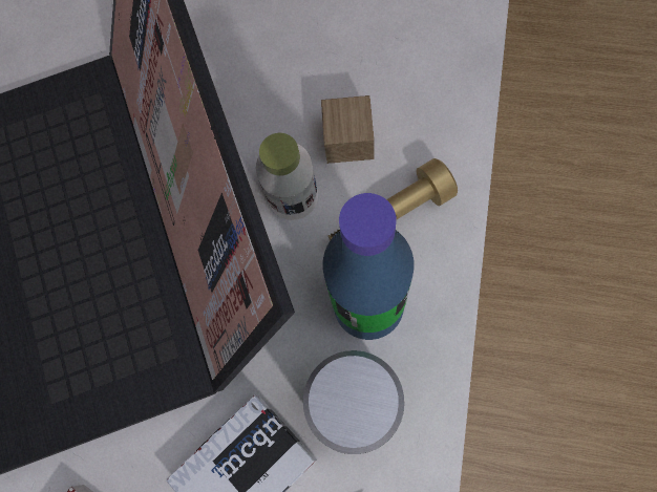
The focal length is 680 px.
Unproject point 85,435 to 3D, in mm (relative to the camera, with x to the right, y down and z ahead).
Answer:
(-197, 154, 548)

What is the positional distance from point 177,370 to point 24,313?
0.146 metres

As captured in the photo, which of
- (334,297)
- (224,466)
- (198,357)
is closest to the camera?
(334,297)

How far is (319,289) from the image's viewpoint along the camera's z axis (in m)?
0.582

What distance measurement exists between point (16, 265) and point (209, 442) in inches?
9.29

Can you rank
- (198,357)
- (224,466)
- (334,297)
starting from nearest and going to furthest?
(334,297) < (224,466) < (198,357)

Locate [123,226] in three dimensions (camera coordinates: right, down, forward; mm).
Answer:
(-181, -18, 595)

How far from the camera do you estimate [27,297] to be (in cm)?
58.2

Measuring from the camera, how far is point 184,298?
57.4 cm

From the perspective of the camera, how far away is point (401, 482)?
1.754 feet

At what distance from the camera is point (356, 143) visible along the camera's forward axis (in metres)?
0.575

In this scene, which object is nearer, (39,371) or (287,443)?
(287,443)

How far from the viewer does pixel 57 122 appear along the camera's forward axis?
62.8 centimetres

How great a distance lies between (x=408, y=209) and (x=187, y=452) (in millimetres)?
272

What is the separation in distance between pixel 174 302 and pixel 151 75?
0.617 feet

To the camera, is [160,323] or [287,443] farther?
[160,323]

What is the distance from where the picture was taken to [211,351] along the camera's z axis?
0.529 m

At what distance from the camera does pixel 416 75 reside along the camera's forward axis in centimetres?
63.3

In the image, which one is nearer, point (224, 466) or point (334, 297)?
point (334, 297)

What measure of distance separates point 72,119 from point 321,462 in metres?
0.383

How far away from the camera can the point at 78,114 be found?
0.628 m

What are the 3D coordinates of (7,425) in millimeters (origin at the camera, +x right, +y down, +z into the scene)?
(-263, 147, 554)

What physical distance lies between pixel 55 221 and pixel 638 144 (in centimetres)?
111.1
